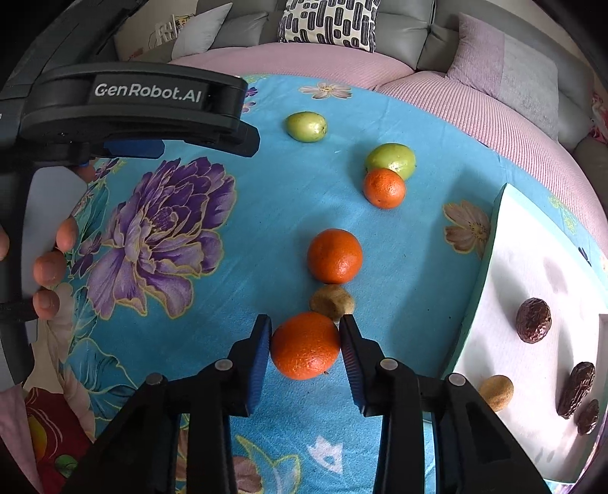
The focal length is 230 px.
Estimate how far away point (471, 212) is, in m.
0.180
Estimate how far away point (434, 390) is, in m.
0.064
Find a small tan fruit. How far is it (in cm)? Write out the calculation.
Pixel: (331, 301)
Edges: (315, 292), (353, 312)
Span in the image = sqrt((353 - 315)**2 + (312 - 292)**2) = 43 px
True span ~ 2.5 cm
Depth = focal length * true span / span in the image = 230 * 2.5 / 43 = 13.4 cm
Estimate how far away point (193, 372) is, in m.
0.124
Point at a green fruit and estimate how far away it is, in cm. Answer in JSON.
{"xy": [391, 160], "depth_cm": 17.7}
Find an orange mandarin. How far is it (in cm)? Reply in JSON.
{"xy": [306, 346], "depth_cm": 10.7}
